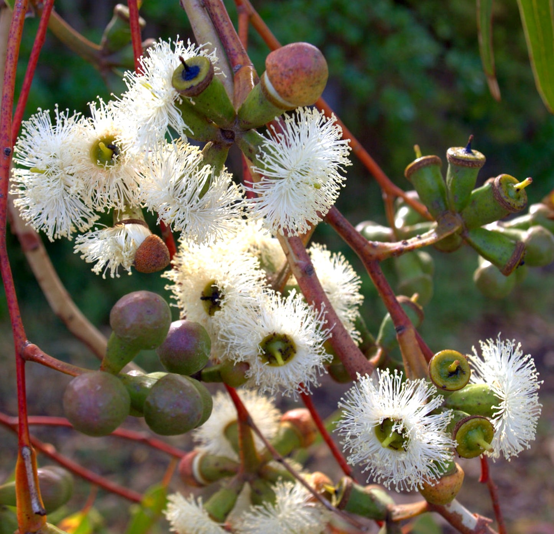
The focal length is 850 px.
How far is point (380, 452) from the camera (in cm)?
15.5
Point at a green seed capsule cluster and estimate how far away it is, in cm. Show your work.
Position in the image: (139, 388)
Edge pixels: (86, 434), (193, 322)
Size in the image = sqrt((193 - 86)^2 + (434 - 322)^2) = 155 px
Real size: about 2.5 cm
Depth = focal length * real size / size in the image = 850 * 2.5 / 155 = 13.7 cm
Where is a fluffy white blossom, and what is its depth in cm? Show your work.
Position in the image: (50, 177)
Edge pixels: (38, 110), (60, 236)
Size in the image = sqrt((60 - 38)^2 + (236 - 110)^2) = 128 px
Real size: about 2.5 cm
Depth = focal length * real size / size in the image = 850 * 2.5 / 128 = 16.6 cm
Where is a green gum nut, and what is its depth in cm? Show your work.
Position in the image: (285, 84)
Edge pixels: (240, 126), (319, 51)
Size in the image = sqrt((319 - 240)^2 + (126 - 51)^2) = 109 px
Real size: about 1.8 cm
Depth = focal length * real size / size in the image = 850 * 1.8 / 109 = 14.0 cm
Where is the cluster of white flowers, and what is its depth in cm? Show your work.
Position in the image: (165, 169)
Edge pixels: (13, 169), (348, 164)
Size in the image = sqrt((348 - 13)^2 + (169 - 164)^2) = 335 px
Real size: about 6.2 cm
Depth = focal length * real size / size in the image = 850 * 6.2 / 335 = 15.7 cm
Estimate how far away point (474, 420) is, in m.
0.146
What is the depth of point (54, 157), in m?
0.166
